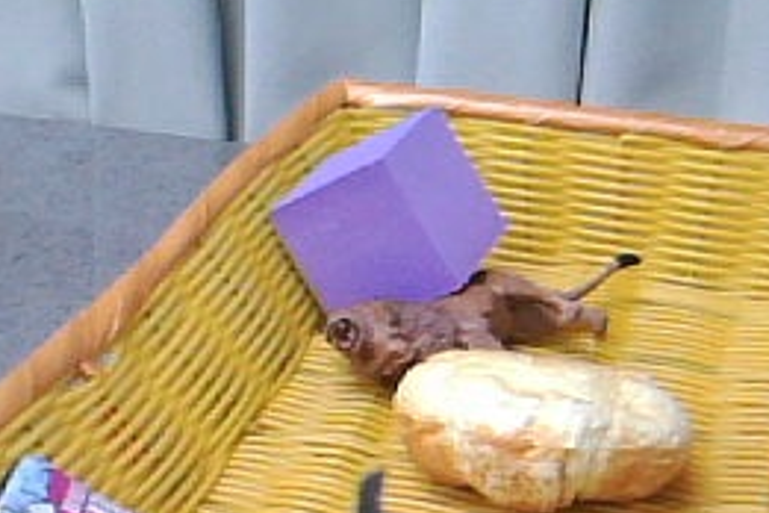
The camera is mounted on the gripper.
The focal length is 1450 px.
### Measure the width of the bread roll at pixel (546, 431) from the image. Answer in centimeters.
5.0 cm

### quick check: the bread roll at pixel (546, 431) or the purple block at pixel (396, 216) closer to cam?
the bread roll

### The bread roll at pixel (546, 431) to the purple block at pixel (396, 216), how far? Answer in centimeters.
12.1 cm

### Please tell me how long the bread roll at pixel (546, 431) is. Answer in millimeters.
93 mm

